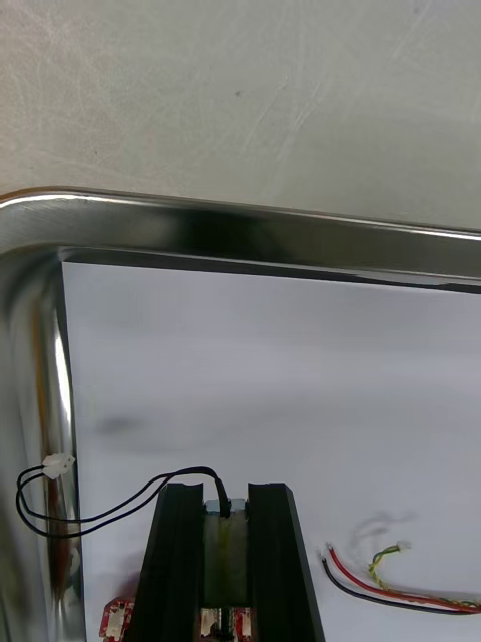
point x=367, y=634 to the metal tray near x=250, y=226 straight line	229 mm.
3D dist point x=417, y=284 to point x=438, y=186	30 mm.
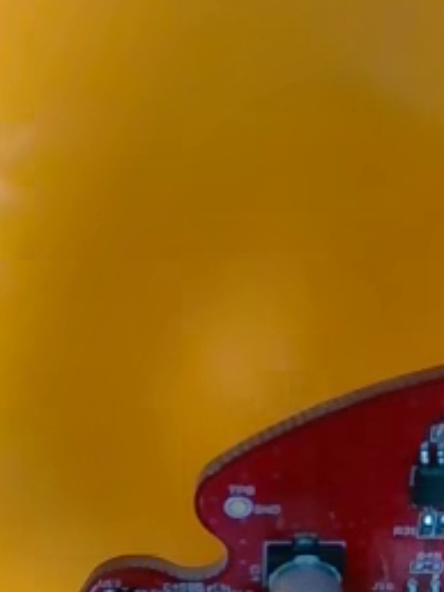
point x=194, y=173 to point x=171, y=210 straight line	5 mm.
3D dist point x=389, y=47 to point x=343, y=429	49 mm.
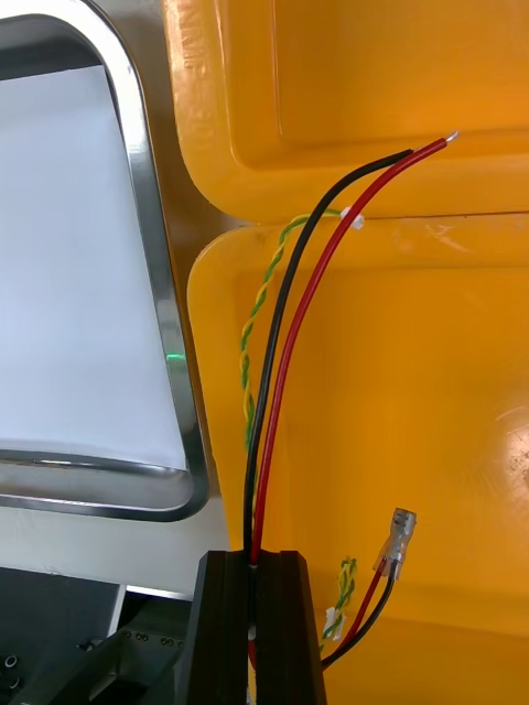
the metal tray near x=166, y=332 to point x=442, y=332 straight line	129 mm.
3D dist point x=117, y=34 to point x=28, y=301	146 mm.
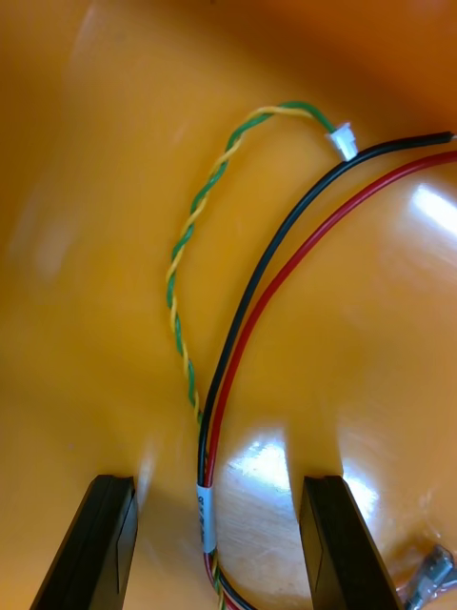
point x=42, y=341 to point x=252, y=580 straight line	91 mm.
3D dist point x=263, y=274 to point x=74, y=144	45 mm.
